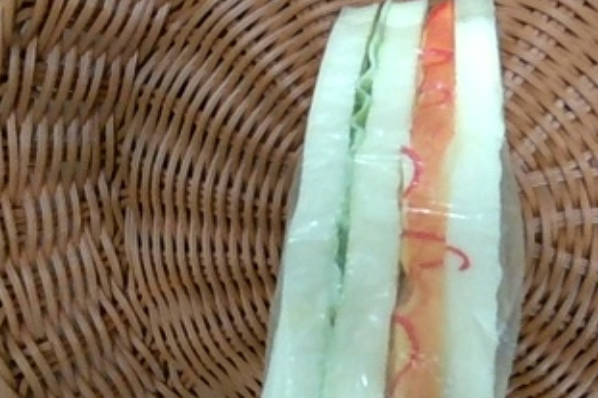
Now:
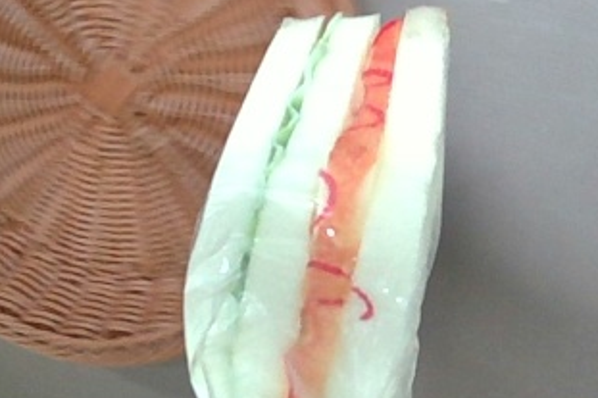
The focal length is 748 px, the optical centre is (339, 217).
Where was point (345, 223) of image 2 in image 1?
moved
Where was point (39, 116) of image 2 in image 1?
[263, 224]
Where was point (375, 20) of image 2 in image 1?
moved
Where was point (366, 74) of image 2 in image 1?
moved
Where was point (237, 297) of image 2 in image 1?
moved
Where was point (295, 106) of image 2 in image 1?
moved
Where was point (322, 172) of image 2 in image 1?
moved
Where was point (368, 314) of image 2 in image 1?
moved
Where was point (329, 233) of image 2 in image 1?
moved
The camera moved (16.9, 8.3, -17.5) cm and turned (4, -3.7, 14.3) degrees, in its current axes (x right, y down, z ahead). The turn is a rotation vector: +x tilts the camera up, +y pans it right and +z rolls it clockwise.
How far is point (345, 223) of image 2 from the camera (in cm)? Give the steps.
Same point in image 1: it moved, so can't triangulate
Depth by eye ≈ 15.9 cm
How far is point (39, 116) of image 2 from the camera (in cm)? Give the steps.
Same point in image 1: (263, 224)
Lens distortion: small
Corrected for the turn = (263, 224) rotated by (-4, 3.7, -14.3) degrees = (321, 288)
Disparity in x = 321 - 39 = 282 px
Pixels from centre = 321 - 339 = -18 px
Depth = (focal length * move right - pixels from centre * move ahead) / disparity = (748 * 16.9 - (-18) * (-17.5)) / 282 = (12641.2 - 315) / 282 = 12326.2 / 282 = 43.7 cm
